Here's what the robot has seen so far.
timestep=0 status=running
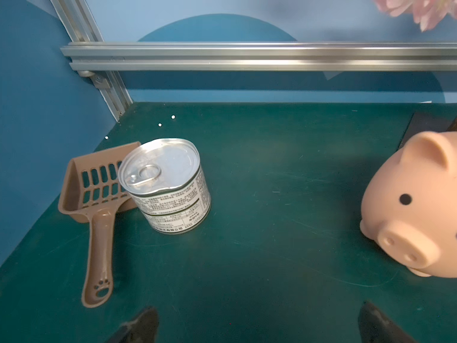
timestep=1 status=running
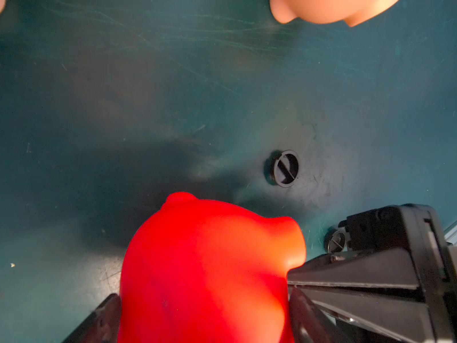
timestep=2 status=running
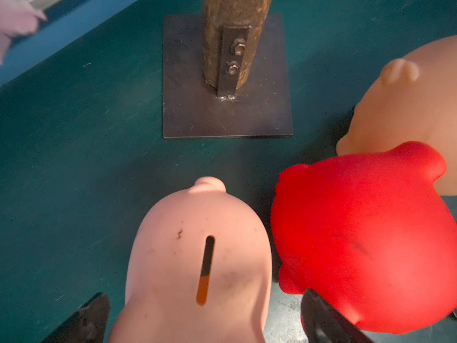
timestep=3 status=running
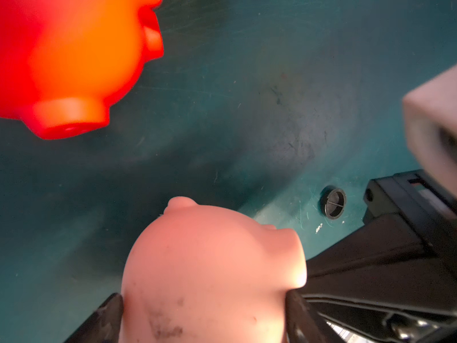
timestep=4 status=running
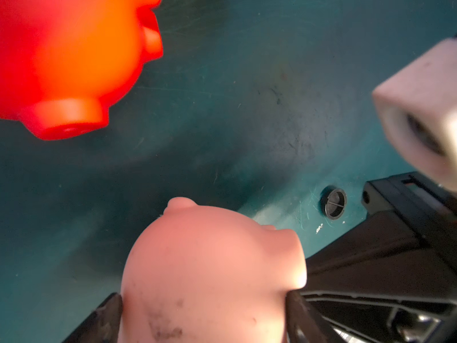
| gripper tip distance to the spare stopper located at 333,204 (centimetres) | 19.4 |
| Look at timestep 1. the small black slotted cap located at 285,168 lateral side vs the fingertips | right |
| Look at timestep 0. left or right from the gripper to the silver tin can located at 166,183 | left |
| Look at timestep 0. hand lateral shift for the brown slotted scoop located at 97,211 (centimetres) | left 15.9 |
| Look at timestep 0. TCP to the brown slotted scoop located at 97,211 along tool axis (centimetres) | 10.5 |
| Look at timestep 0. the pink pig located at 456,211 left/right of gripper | right |
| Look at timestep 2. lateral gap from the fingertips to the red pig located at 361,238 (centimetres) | right 8.9 |
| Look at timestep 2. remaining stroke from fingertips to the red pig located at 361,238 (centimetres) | 1.9 |
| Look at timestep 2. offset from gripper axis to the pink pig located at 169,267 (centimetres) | left 1.7, up 0.7 |
